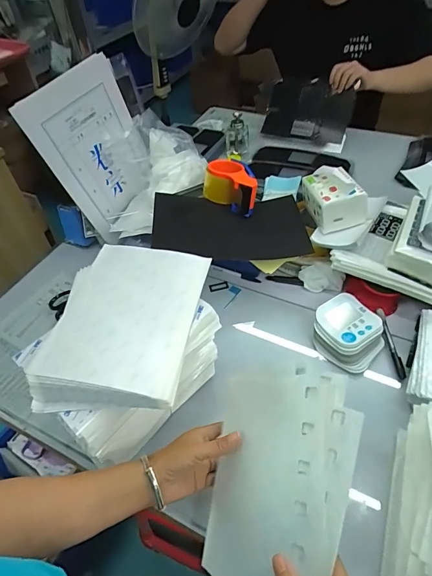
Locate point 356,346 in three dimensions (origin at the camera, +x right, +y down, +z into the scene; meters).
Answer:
(0.237, 0.099, 0.627)

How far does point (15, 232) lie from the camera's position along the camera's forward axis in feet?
4.438

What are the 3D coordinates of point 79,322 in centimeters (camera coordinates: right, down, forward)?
(-17.6, 4.5, 47.9)

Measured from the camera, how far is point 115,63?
2.551ft

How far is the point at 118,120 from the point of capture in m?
0.771

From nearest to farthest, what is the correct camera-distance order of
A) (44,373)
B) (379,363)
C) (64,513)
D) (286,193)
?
1. (64,513)
2. (44,373)
3. (379,363)
4. (286,193)

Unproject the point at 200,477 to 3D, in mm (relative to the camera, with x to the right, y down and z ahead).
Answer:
(-20, 244, 478)

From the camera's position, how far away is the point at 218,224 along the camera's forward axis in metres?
0.796

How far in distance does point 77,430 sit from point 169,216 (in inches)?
18.60

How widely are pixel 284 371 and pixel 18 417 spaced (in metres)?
0.454

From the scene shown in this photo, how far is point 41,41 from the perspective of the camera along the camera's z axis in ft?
5.392

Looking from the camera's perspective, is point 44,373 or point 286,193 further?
point 286,193

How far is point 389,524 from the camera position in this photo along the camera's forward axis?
47.2 cm

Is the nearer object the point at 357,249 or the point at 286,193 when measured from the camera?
the point at 357,249

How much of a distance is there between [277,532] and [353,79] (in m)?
1.097

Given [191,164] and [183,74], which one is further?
[183,74]

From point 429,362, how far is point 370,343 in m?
0.090

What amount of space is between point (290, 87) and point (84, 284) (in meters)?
1.193

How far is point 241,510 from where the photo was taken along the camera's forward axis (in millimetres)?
435

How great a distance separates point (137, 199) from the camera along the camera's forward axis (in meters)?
0.852

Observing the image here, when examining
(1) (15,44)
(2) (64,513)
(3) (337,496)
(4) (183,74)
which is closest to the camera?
(3) (337,496)

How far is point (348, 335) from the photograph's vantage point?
0.637m

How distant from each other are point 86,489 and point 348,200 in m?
0.603
